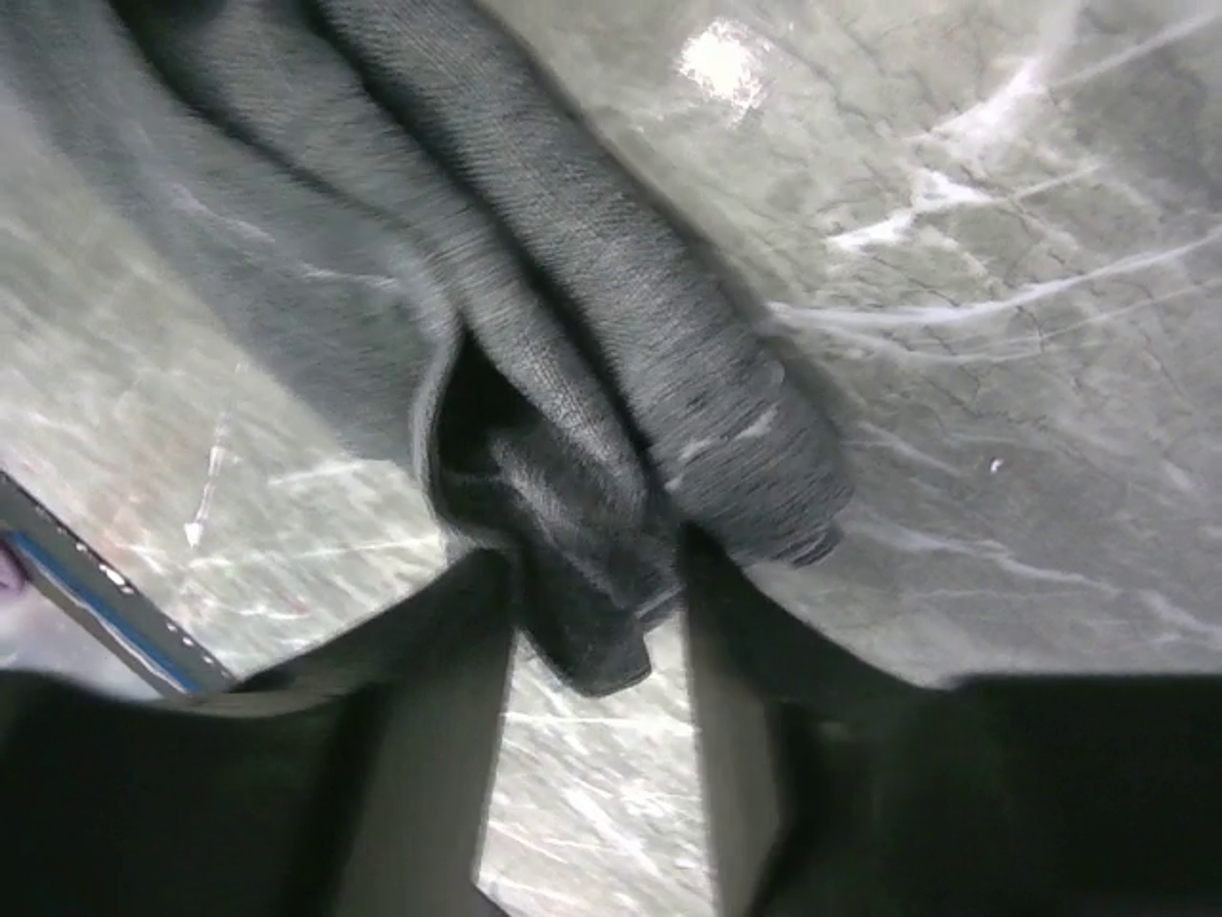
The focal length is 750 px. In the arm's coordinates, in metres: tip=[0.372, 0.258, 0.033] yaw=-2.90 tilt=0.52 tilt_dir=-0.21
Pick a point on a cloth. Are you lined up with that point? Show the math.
Cloth: pixel (396, 214)
Going straight down, the gripper lands at: (598, 547)
Gap right in the image ≈ -0.032 m
Gap up in the image ≈ 0.064 m
Image right, in the arm's axes = (cos(yaw), sin(yaw)) = (cos(-2.90), sin(-2.90)) = (-0.971, -0.239)
Image up, in the arm's axes = (-sin(yaw), cos(yaw)) = (0.239, -0.971)
Move = gap right × image right + gap up × image up = -0.032 × (-0.971, -0.239) + 0.064 × (0.239, -0.971) = (0.046, -0.054) m
New position = tip + move = (0.372, 0.258) + (0.046, -0.054) = (0.418, 0.204) m
Distance to move = √(0.046² + (-0.054)²) = 0.071 m
Lined up (within 0.02 m)? 0.071 ≥ 0.02, so no
